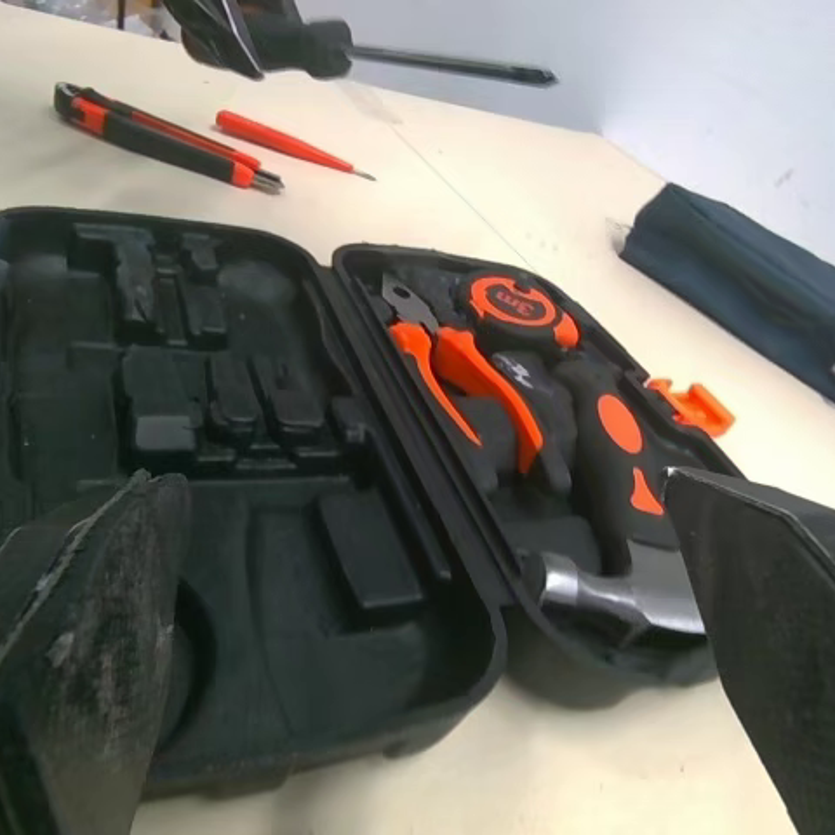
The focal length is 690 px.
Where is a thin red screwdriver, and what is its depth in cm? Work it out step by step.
Pixel: (287, 143)
Edge pixels: (215, 117), (373, 178)
Span in pixels = √((373 - 215)² + (178 - 117)²) = 169 px
True span ≈ 12.3 cm
Distance = focal length · true span / span in pixels = 690 · 12.3 / 169 = 50.2 cm
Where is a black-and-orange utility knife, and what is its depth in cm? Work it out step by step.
Pixel: (159, 136)
Edge pixels: (54, 96), (279, 190)
Span in pixels = √((279 - 54)² + (190 - 96)²) = 244 px
True span ≈ 15.1 cm
Distance = focal length · true span / span in pixels = 690 · 15.1 / 244 = 42.7 cm
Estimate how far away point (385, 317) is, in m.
0.32
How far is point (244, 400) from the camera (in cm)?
24.2
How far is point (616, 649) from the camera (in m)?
0.22
